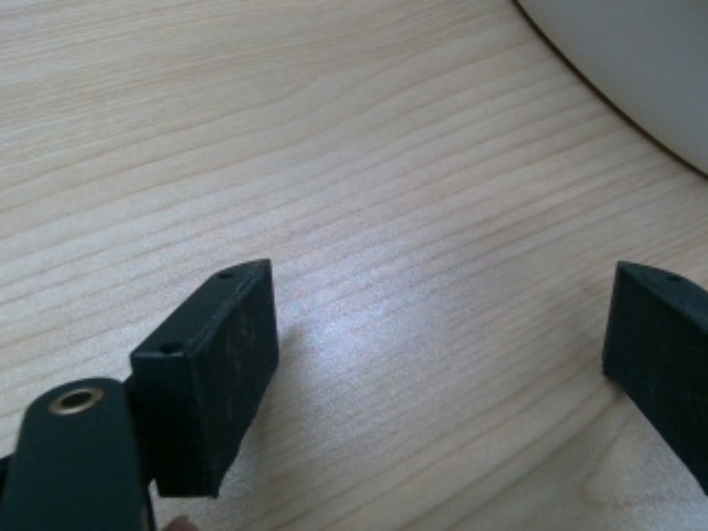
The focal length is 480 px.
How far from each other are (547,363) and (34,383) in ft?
0.360

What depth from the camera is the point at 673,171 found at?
124 millimetres

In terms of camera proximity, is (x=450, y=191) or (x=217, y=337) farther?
(x=450, y=191)

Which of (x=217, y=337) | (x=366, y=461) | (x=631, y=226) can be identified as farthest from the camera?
(x=631, y=226)

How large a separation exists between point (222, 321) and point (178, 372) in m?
0.010

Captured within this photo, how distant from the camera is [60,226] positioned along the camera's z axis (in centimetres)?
12.7

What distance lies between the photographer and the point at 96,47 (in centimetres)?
16.2

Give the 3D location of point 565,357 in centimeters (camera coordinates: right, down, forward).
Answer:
(4.6, 2.0, 10.1)

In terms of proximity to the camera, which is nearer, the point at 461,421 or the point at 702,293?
the point at 702,293

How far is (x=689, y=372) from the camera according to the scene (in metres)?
0.067

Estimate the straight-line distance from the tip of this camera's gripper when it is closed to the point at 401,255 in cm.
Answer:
1.3

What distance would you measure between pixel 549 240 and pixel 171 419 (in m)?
0.092

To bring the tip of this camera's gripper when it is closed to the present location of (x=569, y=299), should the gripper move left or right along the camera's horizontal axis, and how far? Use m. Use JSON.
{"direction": "right", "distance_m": 0.031}

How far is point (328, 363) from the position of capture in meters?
0.104

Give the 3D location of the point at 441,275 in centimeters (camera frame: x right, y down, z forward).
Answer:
(2.1, 0.2, 11.3)

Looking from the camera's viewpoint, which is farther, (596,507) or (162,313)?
(162,313)

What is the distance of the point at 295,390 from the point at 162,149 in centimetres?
8.0

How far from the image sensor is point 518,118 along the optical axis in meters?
0.136

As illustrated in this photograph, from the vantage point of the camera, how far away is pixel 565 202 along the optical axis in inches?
4.76

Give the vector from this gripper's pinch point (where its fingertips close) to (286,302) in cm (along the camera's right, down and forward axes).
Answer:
(-3.5, 0.1, 0.0)

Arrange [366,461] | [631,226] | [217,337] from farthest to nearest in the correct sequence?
[631,226] > [366,461] > [217,337]

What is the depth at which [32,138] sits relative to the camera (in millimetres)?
143

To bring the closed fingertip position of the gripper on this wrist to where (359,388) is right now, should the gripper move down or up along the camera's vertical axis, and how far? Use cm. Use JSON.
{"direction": "down", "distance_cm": 1.8}

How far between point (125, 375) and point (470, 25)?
5.73 inches

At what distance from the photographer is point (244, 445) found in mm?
98

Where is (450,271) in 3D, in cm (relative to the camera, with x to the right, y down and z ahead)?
(2.3, 0.1, 11.4)

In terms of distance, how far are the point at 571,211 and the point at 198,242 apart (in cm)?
9.5
